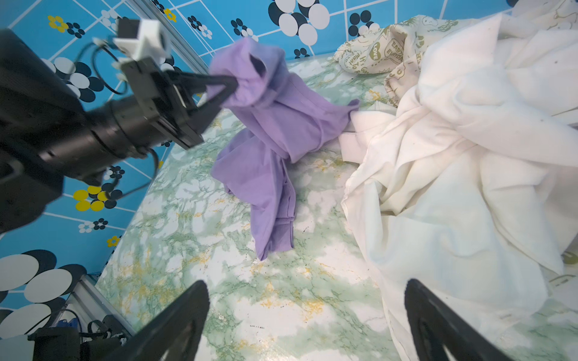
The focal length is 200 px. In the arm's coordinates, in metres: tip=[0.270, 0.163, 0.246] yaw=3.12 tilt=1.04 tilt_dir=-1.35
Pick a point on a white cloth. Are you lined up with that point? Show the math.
White cloth: pixel (469, 156)
Spot straight below the gripper: (364, 295)
Offset right in the image: about 0.133 m
Offset up in the image: about 0.111 m
Image right, in the arm's axes = (cos(yaw), sin(yaw)) = (cos(3.12), sin(3.12)) = (-1.000, 0.022)
Image up, in the arm's axes = (-sin(yaw), cos(yaw)) = (-0.022, -1.000)
Move = offset right * image right + offset up * image up = 0.133 * (-1.000, 0.022) + 0.111 * (-0.022, -1.000) = (-0.135, -0.108) m
Target = tip + move = (0.270, 0.163) + (-0.135, -0.108) = (0.135, 0.055) m
Distance to move = sqrt((-0.135)^2 + (-0.108)^2) = 0.173 m
Lined up (within 0.02 m)? 0.173 >= 0.02, so no
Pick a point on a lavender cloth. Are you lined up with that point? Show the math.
Lavender cloth: pixel (271, 140)
Spot straight below the gripper: (364, 295)
Offset right in the image: about -0.102 m
Offset up in the image: about 0.208 m
Image right, in the arm's axes = (cos(yaw), sin(yaw)) = (cos(3.12), sin(3.12)) = (-1.000, 0.022)
Image up, in the arm's axes = (-sin(yaw), cos(yaw)) = (-0.022, -1.000)
Move = offset right * image right + offset up * image up = -0.102 * (-1.000, 0.022) + 0.208 * (-0.022, -1.000) = (0.097, -0.210) m
Target = tip + move = (0.270, 0.163) + (0.097, -0.210) = (0.367, -0.047) m
Distance to move = sqrt(0.097^2 + (-0.210)^2) = 0.231 m
Lined up (within 0.02 m)? 0.231 >= 0.02, so no
